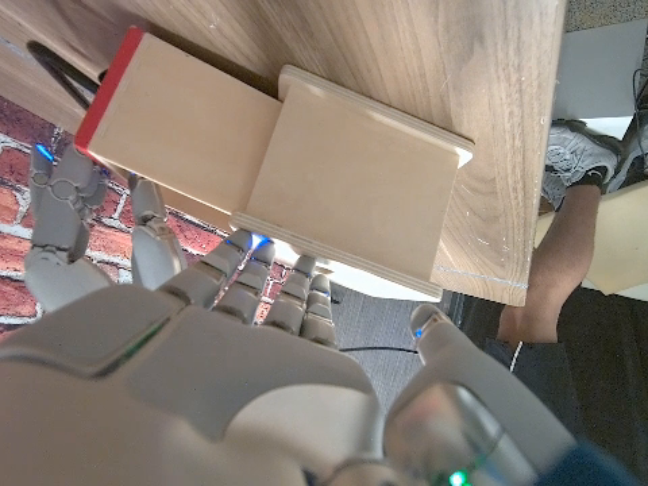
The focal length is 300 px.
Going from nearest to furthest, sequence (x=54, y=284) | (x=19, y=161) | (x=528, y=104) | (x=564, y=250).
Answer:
(x=528, y=104), (x=54, y=284), (x=19, y=161), (x=564, y=250)

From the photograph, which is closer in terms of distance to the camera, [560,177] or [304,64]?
[304,64]

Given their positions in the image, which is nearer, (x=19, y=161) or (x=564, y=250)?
(x=19, y=161)

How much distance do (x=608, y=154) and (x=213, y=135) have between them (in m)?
1.32

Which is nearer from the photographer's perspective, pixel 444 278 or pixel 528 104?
pixel 528 104

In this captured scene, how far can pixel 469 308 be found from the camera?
2195 millimetres

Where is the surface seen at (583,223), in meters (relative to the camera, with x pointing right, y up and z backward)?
(0.876, 0.060, -1.041)

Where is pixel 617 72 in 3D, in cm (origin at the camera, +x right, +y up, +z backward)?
(92.2, 49.4, -98.5)

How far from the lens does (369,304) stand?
2404 mm

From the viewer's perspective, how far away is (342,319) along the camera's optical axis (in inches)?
95.66

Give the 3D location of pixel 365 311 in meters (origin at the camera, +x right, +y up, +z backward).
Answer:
(0.325, -0.504, -2.396)

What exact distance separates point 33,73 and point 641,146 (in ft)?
5.10

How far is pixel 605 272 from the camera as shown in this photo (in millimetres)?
1448

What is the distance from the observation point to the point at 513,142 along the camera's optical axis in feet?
0.72

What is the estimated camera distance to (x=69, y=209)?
21.8cm

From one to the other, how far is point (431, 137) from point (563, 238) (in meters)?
1.09

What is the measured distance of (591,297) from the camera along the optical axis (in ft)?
6.34

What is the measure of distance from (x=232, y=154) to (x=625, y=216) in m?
1.59

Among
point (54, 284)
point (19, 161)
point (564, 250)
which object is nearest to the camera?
point (54, 284)

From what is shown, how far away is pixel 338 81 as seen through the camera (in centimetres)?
21.5

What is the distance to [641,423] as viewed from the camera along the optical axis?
162.9cm

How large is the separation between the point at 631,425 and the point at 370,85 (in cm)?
238.5

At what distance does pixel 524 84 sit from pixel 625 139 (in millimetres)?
1273
